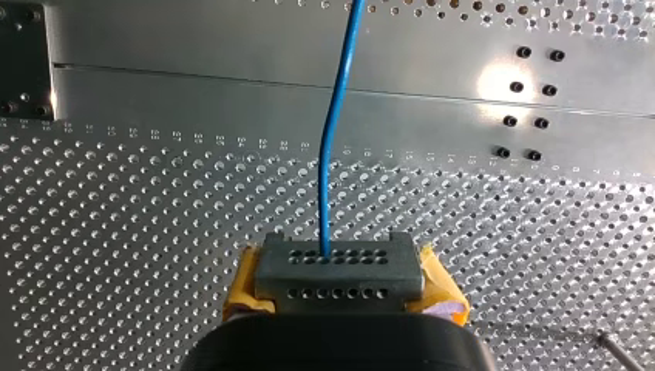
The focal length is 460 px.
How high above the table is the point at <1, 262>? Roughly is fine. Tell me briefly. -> Its height is 0 centimeters.
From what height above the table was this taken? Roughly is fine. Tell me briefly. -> It's 43 centimeters up.
